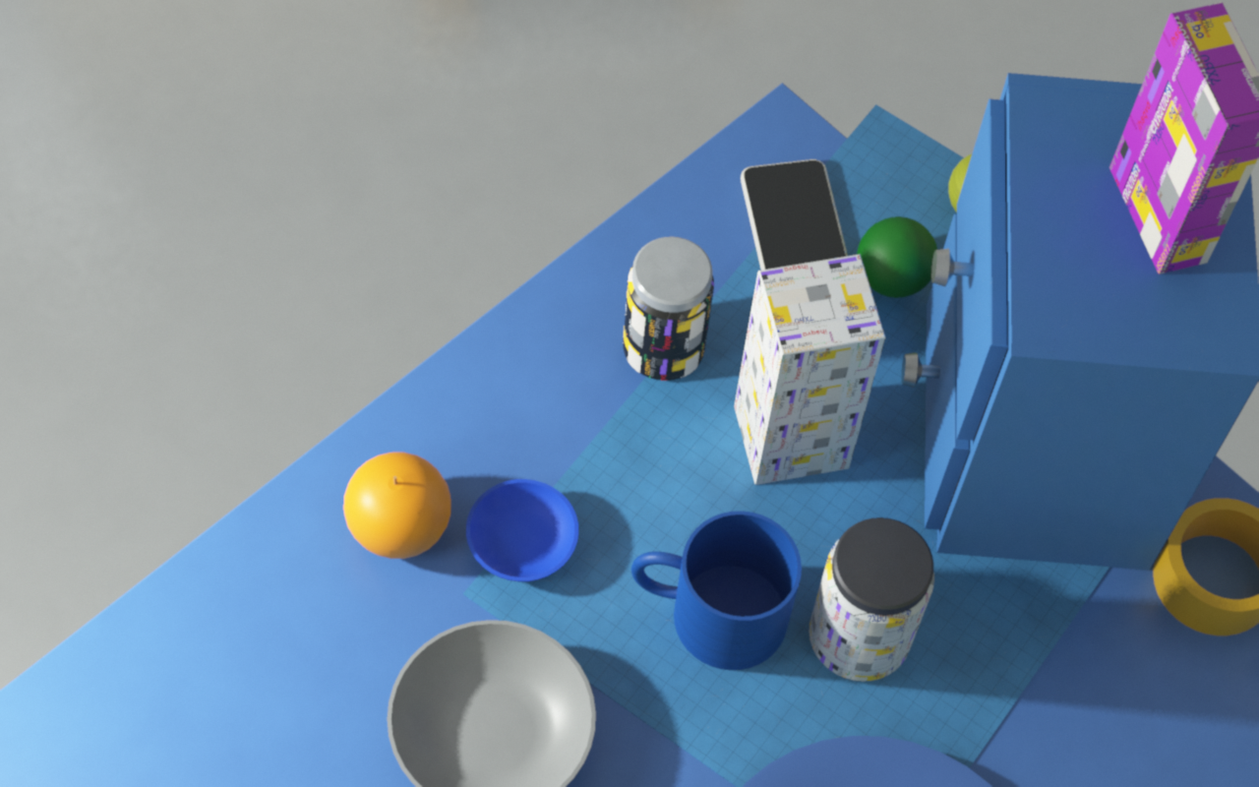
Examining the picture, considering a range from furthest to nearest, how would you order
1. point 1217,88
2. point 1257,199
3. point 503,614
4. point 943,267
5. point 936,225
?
point 1257,199
point 936,225
point 503,614
point 943,267
point 1217,88

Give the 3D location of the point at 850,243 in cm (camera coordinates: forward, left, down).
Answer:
(201.0, -18.5, -12.6)

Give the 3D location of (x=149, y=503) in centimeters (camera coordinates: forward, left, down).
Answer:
(260.0, 52.1, 11.9)

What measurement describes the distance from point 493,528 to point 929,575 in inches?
13.95

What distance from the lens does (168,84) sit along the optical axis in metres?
2.864

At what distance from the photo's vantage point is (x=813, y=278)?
1744 millimetres

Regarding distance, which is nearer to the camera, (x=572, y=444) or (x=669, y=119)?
(x=572, y=444)

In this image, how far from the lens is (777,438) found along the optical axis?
183.1 centimetres

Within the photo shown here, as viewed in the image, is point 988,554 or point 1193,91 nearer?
point 1193,91

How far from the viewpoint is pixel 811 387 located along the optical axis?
176.8 cm

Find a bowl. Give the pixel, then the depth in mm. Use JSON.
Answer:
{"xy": [521, 530], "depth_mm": 1865}

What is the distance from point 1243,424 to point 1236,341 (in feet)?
3.717

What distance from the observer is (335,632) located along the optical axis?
1.824 m

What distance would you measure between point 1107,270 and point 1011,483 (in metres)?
0.202

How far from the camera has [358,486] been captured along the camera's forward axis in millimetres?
1810

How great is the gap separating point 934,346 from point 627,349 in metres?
0.246

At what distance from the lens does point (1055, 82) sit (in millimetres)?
1710

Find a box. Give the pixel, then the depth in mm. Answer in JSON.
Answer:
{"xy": [808, 368], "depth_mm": 1740}

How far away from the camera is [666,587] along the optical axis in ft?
5.978
